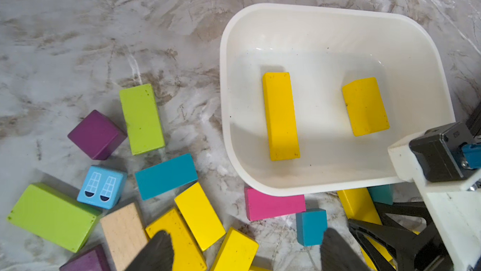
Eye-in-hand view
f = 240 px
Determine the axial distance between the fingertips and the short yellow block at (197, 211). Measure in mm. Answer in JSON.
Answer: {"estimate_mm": 89}
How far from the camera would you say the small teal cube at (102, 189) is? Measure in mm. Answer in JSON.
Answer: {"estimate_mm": 205}
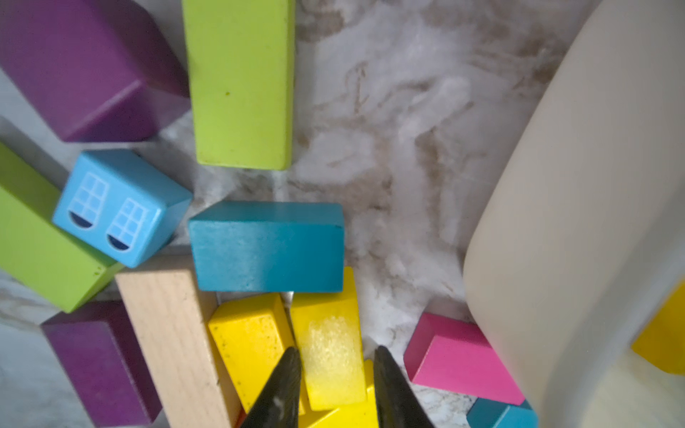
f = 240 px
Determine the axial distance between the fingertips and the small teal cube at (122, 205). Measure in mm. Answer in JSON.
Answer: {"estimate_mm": 10}
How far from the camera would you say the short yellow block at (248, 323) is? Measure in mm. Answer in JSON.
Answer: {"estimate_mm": 100}
